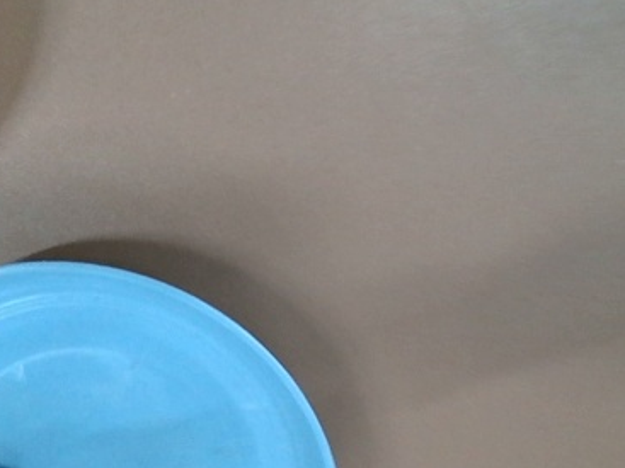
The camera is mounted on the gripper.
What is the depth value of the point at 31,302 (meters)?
0.236
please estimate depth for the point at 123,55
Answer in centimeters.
23.2
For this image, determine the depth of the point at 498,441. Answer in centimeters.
26.3
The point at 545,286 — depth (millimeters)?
252
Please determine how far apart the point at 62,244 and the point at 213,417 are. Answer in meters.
0.088
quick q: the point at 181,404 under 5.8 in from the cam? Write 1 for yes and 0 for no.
0
